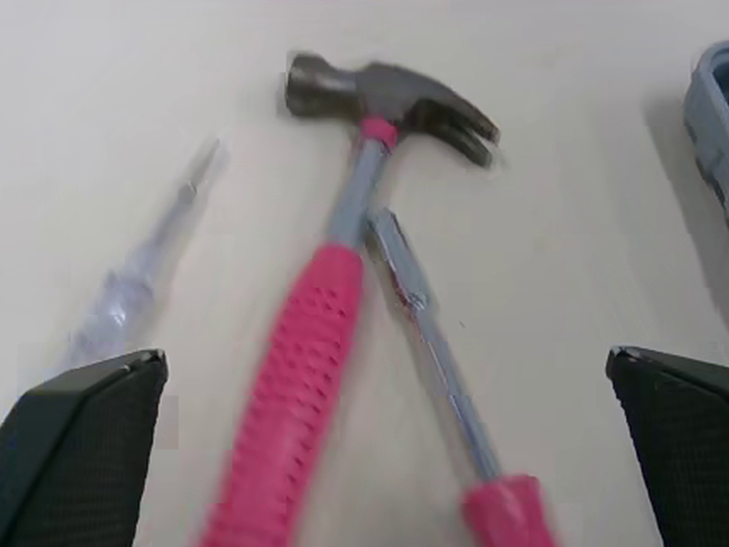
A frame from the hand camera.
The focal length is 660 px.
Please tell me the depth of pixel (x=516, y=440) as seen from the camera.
16.9 centimeters
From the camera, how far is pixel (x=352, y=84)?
22.4 centimeters
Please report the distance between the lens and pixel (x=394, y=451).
16.7 centimeters
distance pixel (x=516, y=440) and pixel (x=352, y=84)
12.6 centimeters
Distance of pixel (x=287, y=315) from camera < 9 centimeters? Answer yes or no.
no
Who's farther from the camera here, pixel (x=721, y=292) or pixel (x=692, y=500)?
pixel (x=721, y=292)
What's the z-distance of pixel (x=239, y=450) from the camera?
16.2 centimeters
